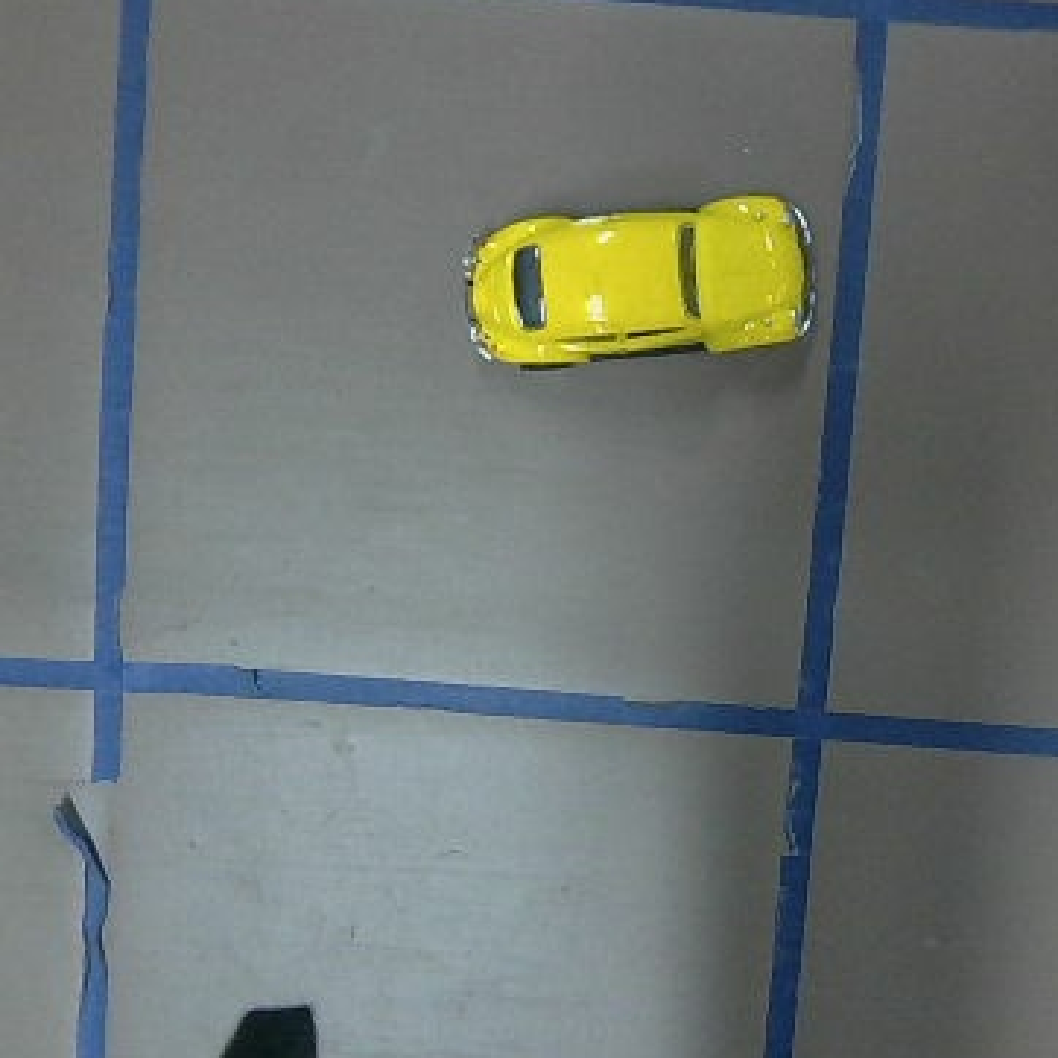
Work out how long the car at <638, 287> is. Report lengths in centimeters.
10.9 cm

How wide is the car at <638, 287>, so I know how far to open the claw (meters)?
0.044 m

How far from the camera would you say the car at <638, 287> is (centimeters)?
42.3 cm

